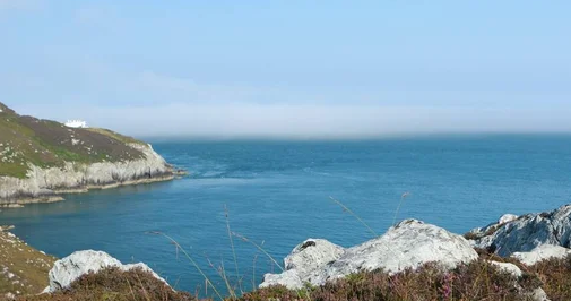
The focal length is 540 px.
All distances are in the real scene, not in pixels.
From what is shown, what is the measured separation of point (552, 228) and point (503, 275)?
14117 millimetres

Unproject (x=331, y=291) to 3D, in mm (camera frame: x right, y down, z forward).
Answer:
(618, 1872, 7216)

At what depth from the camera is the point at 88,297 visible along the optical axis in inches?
498

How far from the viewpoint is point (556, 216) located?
20.5 m

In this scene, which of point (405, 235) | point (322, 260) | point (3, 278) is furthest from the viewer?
point (3, 278)

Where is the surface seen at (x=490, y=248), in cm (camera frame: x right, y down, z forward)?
(834, 399, 2199)

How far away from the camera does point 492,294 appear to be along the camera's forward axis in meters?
6.52

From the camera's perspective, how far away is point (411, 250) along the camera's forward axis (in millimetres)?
10458

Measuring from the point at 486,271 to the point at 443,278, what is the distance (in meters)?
0.71

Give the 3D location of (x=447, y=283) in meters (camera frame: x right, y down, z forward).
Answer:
(1.96, 1.61, 6.57)

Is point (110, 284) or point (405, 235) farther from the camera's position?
point (110, 284)

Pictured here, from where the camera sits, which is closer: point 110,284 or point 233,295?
point 233,295

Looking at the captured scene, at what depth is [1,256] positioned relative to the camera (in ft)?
166

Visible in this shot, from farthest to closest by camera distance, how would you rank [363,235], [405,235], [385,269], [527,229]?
[363,235], [527,229], [405,235], [385,269]

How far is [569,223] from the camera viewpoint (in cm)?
1974

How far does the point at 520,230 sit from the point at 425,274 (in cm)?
1556

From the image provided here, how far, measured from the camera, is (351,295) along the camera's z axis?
273 inches

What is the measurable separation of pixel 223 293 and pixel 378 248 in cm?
3532

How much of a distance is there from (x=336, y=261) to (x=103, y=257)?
10.5 m

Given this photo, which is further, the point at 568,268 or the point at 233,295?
the point at 568,268

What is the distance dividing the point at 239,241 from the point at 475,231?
4390 cm

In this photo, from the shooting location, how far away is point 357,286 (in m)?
7.02

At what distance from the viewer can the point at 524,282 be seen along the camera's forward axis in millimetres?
7748
